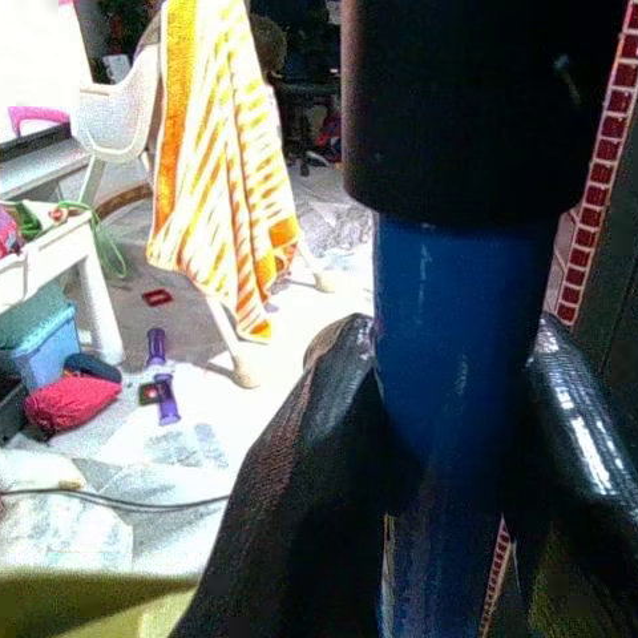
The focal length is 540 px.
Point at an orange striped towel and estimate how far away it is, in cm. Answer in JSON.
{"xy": [227, 186], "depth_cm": 126.1}
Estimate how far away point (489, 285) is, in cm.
5.7
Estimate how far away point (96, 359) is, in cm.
130.9
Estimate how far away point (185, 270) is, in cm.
123.5
